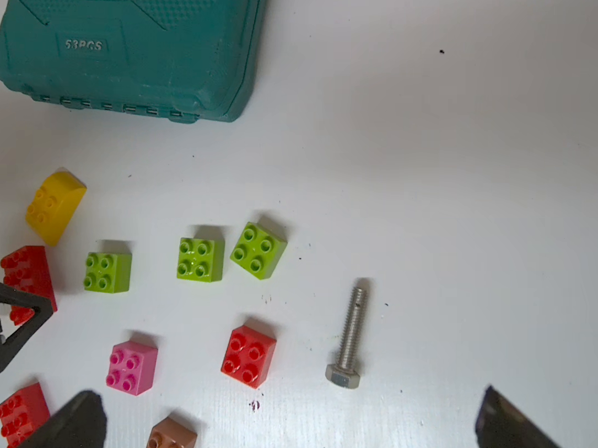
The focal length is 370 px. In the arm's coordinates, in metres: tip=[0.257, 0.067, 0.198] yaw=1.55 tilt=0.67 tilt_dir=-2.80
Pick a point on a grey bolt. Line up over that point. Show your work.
Grey bolt: pixel (341, 372)
Going straight down, the gripper lands at: (358, 322)
Error right in the picture ≈ -0.011 m
Error up in the picture ≈ -0.031 m
Picture right, in the arm's axes = (cos(yaw), sin(yaw)) = (cos(1.55), sin(1.55)) = (0.021, 1.000)
Picture up, in the arm's axes = (-sin(yaw), cos(yaw)) = (-1.000, 0.021)
Move = error right × picture right + error up × picture up = -0.011 × (0.021, 1.000) + (-0.031) × (-1.000, 0.021) = (0.031, -0.012) m
Target = tip + move = (0.257, 0.067) + (0.031, -0.012) = (0.288, 0.055) m
Length of the move = √(0.031² + (-0.012)²) = 0.033 m
Lined up before the move (within 0.02 m)? 0.033 ≥ 0.02, so no
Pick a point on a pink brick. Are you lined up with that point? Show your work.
Pink brick: pixel (132, 370)
Going straight down, the gripper lands at: (358, 322)
Error right in the picture ≈ -0.184 m
Error up in the picture ≈ -0.043 m
Picture right, in the arm's axes = (cos(yaw), sin(yaw)) = (cos(1.55), sin(1.55)) = (0.021, 1.000)
Picture up, in the arm's axes = (-sin(yaw), cos(yaw)) = (-1.000, 0.021)
Move = error right × picture right + error up × picture up = -0.184 × (0.021, 1.000) + (-0.043) × (-1.000, 0.021) = (0.039, -0.185) m
Target = tip + move = (0.257, 0.067) + (0.039, -0.185) = (0.296, -0.118) m
Length of the move = √(0.039² + (-0.185)²) = 0.189 m
Lined up (within 0.02 m)? 0.189 ≥ 0.02, so no
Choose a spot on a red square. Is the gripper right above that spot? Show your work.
Red square: pixel (249, 352)
Going straight down, the gripper lands at: (358, 322)
Error right in the picture ≈ -0.079 m
Error up in the picture ≈ -0.022 m
Picture right, in the arm's axes = (cos(yaw), sin(yaw)) = (cos(1.55), sin(1.55)) = (0.021, 1.000)
Picture up, in the arm's axes = (-sin(yaw), cos(yaw)) = (-1.000, 0.021)
Move = error right × picture right + error up × picture up = -0.079 × (0.021, 1.000) + (-0.022) × (-1.000, 0.021) = (0.020, -0.079) m
Target = tip + move = (0.257, 0.067) + (0.020, -0.079) = (0.277, -0.012) m
Length of the move = √(0.020² + (-0.079)²) = 0.081 m
Lined up (within 0.02 m)? 0.081 ≥ 0.02, so no
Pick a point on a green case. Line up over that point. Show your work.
Green case: pixel (132, 22)
Going straight down, the gripper lands at: (358, 322)
Error right in the picture ≈ -0.175 m
Error up in the picture ≈ 0.221 m
Picture right, in the arm's axes = (cos(yaw), sin(yaw)) = (cos(1.55), sin(1.55)) = (0.021, 1.000)
Picture up, in the arm's axes = (-sin(yaw), cos(yaw)) = (-1.000, 0.021)
Move = error right × picture right + error up × picture up = -0.175 × (0.021, 1.000) + 0.221 × (-1.000, 0.021) = (-0.225, -0.170) m
Target = tip + move = (0.257, 0.067) + (-0.225, -0.170) = (0.032, -0.103) m
Length of the move = √((-0.225)² + (-0.170)²) = 0.282 m
Lined up before the move (within 0.02 m)? 0.282 ≥ 0.02, so no
